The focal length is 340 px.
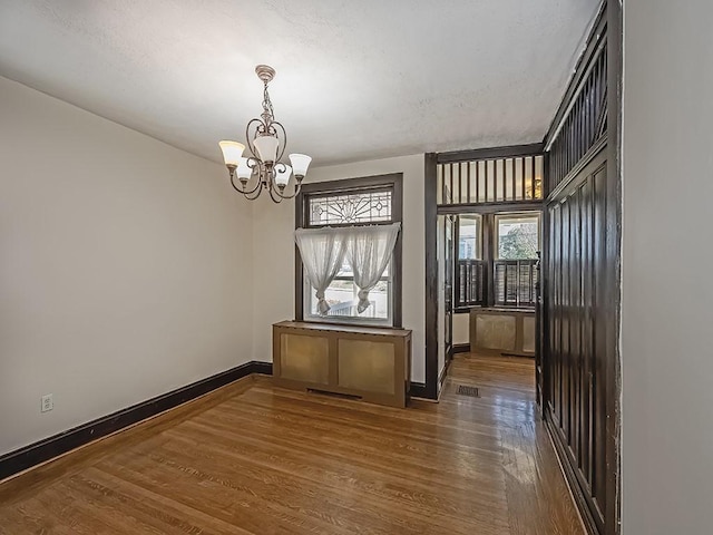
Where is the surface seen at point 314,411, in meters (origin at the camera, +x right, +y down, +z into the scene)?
(-0.42, 1.45, 3.38)

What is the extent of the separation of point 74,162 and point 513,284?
224 inches

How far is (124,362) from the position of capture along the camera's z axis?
10.0 feet

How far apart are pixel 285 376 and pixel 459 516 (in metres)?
2.53

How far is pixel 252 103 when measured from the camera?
8.46 feet

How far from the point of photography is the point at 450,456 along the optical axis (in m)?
2.57

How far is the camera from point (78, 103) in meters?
2.60

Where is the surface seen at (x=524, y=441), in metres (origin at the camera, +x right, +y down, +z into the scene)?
(1.38, 1.44, 2.79)

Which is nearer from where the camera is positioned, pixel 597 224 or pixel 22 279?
pixel 597 224

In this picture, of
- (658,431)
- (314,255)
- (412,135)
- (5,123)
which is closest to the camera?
(658,431)

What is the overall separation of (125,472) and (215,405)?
3.88ft

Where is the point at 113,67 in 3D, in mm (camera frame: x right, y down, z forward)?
(-1543, -1268, 2139)

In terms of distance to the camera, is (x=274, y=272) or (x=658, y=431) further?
(x=274, y=272)

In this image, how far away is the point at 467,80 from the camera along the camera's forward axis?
2.28 m

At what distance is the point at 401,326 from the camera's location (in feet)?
12.6

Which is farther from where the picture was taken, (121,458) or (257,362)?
(257,362)

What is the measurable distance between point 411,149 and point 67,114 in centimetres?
302

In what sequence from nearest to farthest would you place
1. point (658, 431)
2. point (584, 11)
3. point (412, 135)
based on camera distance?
point (658, 431)
point (584, 11)
point (412, 135)

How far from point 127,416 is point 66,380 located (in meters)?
0.65

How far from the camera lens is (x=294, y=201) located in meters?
4.36

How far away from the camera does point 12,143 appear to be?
2.32m

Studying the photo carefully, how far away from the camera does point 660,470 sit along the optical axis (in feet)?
3.16

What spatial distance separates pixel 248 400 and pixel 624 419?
333cm
